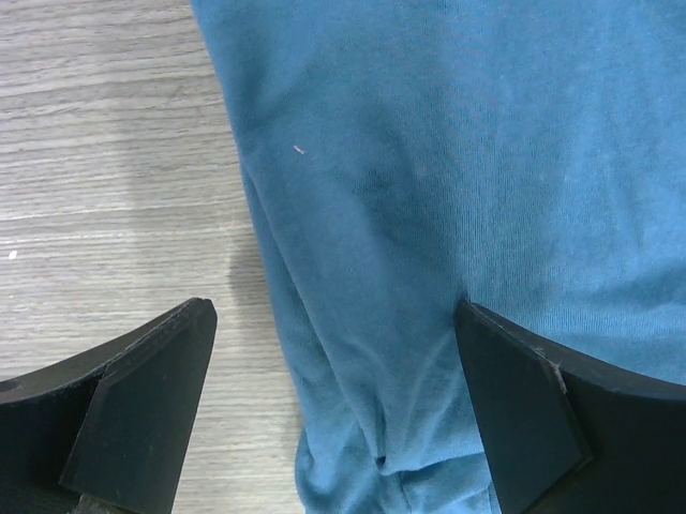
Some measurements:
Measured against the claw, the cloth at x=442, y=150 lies right.
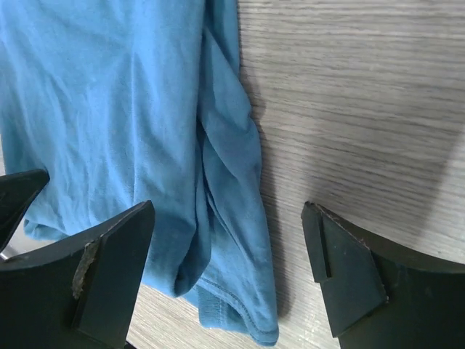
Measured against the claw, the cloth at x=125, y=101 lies left.
